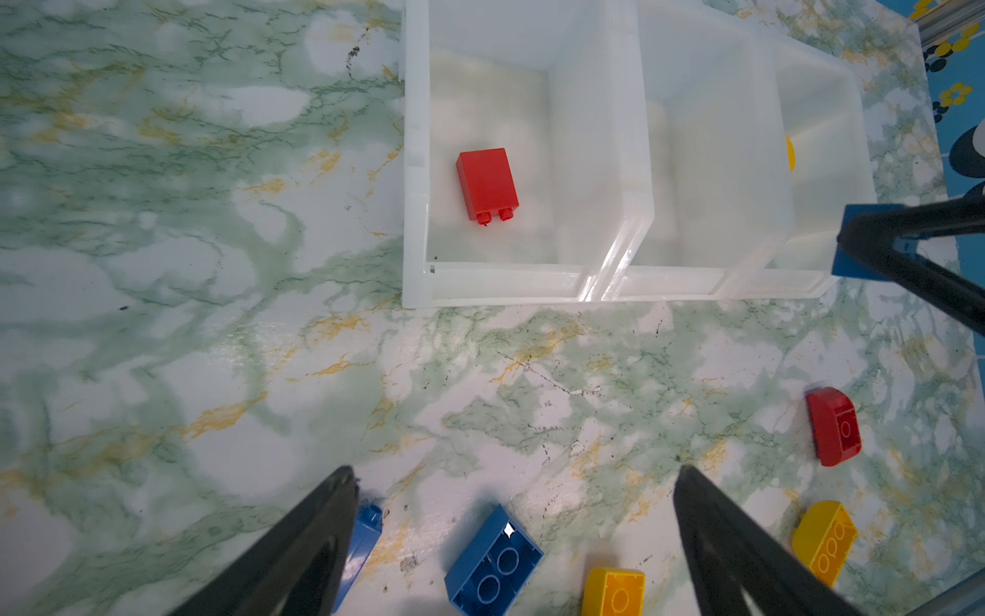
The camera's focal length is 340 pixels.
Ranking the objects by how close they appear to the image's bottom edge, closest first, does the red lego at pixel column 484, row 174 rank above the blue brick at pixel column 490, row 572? no
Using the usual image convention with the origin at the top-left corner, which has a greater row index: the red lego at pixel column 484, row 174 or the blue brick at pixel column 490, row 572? the blue brick
